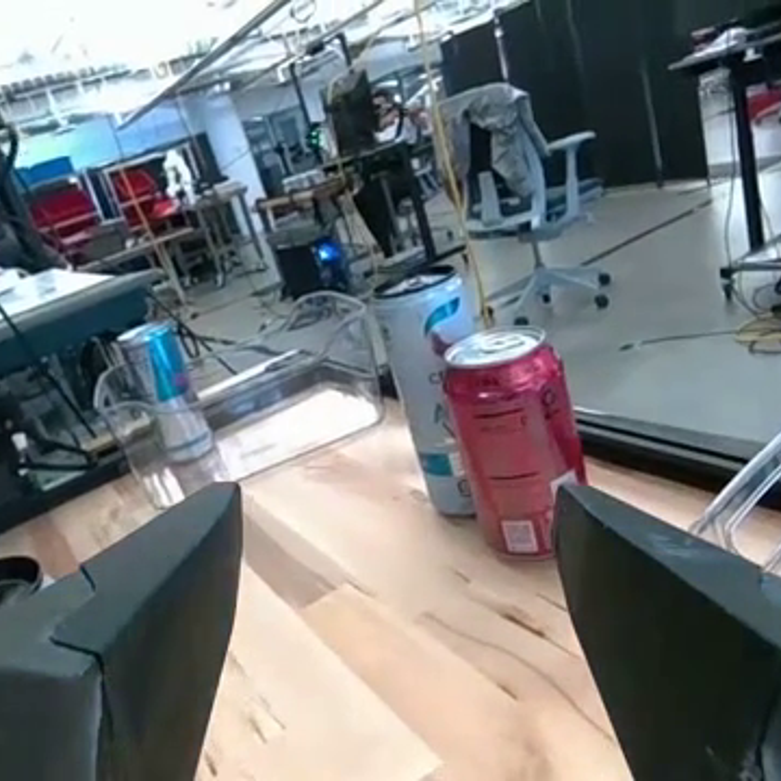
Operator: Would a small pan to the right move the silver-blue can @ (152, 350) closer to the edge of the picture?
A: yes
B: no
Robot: A
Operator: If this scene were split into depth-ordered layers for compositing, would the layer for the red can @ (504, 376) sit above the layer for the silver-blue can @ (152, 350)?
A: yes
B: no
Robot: A
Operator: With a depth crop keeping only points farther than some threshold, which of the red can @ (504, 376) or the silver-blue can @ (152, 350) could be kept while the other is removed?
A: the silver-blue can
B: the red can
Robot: A
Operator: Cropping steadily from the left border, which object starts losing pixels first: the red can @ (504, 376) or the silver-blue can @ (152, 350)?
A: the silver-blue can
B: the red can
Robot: A
